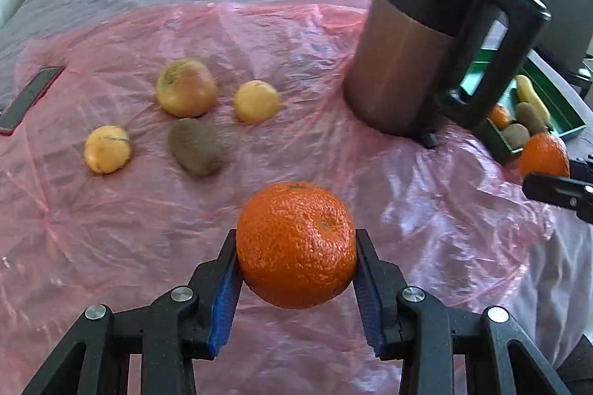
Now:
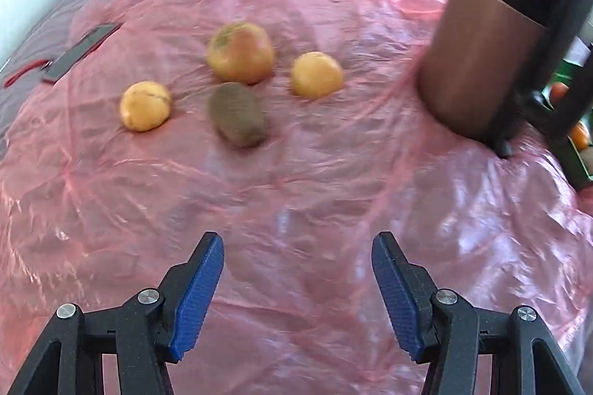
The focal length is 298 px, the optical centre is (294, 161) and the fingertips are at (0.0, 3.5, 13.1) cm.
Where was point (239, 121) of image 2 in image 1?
[199, 153]
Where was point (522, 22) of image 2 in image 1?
[433, 36]
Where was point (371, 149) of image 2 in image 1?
[314, 160]
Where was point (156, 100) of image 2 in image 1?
[119, 143]
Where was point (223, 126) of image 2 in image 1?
[184, 159]
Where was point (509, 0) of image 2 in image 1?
[421, 19]
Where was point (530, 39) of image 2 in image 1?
[443, 49]
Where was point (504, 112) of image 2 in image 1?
[425, 111]
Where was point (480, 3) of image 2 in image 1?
[395, 22]
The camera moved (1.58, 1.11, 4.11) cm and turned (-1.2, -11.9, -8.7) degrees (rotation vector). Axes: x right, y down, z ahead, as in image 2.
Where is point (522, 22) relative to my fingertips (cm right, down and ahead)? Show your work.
In image 1: (433, 36)
Lens distortion: too large to triangulate
Estimated depth ≈ 15.9 cm
Right of the camera ≈ 17.4 cm
Down from the camera ≈ -10.6 cm
Offset = (right, down, depth) - fingertips = (17.4, -10.6, 15.9) - (0.0, 3.5, 13.1) = (17.4, -14.1, 2.8) cm
Between the fingers? no
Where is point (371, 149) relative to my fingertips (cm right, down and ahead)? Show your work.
In image 1: (314, 160)
Lens distortion: small
Without the rotation = (314, 160) rotated by (1.2, 11.9, 8.7) degrees = (378, 162)
Shift in y = 162 - 149 = 13 px
Pixels from centre = 162 - 161 = 1 px
Depth = (focal length × move down - pixels from centre × move ahead) / shift = (298 × 1.11 - 1 × 4.11) / 13 = (330.78 - 4.11) / 13 = 326.67 / 13 = 25.1 cm
Right of the camera ≈ 6.7 cm
Down from the camera ≈ -1.1 cm
Offset = (right, down, depth) - fingertips = (6.7, -1.1, 25.1) - (0.0, 3.5, 13.1) = (6.7, -4.6, 12.0) cm
Between the fingers? no
